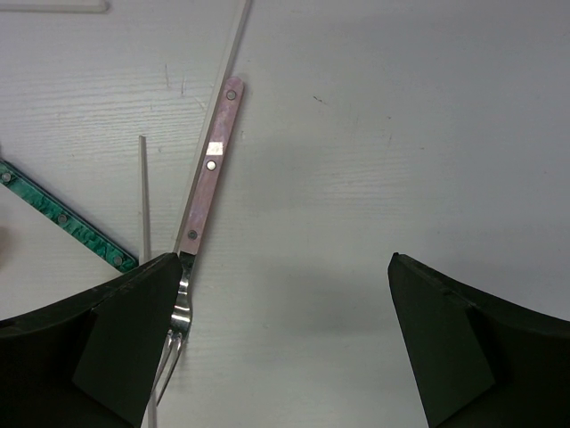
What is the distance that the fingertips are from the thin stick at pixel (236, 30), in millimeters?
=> About 158 millimeters.
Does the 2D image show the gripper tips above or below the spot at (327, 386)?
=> The gripper tips appear above the spot at (327, 386) in the 2D image.
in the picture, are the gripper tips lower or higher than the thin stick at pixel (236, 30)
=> The gripper tips are lower in the picture.
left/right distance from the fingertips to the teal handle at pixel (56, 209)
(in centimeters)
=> About 15.0 centimeters to the left, I think.
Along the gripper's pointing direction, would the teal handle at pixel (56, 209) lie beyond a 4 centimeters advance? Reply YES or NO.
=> YES.
